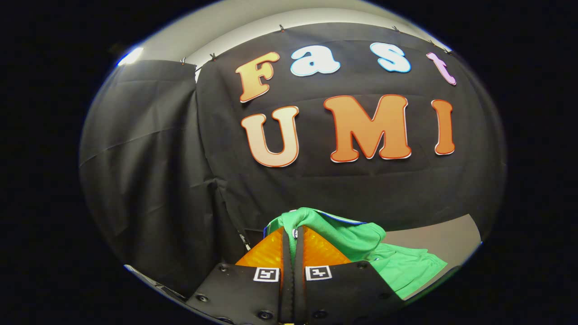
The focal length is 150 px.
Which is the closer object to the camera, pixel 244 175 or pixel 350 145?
pixel 350 145

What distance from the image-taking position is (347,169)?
63.1 cm

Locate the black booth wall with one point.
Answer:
(149, 171)

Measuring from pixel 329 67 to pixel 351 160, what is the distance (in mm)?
521

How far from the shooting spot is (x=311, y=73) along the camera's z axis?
1.828 feet

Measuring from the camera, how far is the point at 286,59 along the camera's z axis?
1.857ft

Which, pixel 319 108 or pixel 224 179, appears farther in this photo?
pixel 224 179

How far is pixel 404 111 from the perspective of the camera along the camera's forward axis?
0.458m

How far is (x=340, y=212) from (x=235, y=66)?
46.70 inches

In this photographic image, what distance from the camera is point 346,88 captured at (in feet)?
1.736

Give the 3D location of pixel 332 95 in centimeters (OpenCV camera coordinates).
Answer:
(17.5, -35.4, 55.9)

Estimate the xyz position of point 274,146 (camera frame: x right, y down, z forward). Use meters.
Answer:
(-0.091, -0.108, 0.718)

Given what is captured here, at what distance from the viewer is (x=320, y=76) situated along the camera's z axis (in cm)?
54.8

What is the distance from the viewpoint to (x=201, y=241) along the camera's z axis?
62.1 cm

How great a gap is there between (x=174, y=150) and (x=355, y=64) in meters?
1.063

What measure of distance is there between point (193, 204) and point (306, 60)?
41.98 inches

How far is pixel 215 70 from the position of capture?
693 mm

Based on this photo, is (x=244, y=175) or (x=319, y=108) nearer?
(x=319, y=108)
